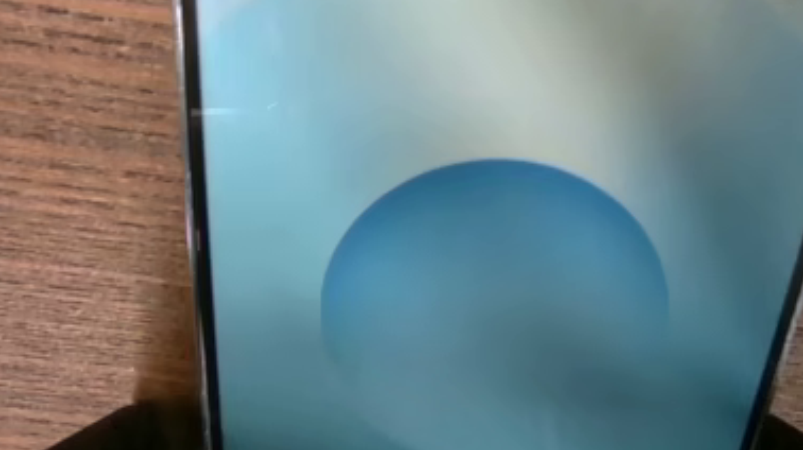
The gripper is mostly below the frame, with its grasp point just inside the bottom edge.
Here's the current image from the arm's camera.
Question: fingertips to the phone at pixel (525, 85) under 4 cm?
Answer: no

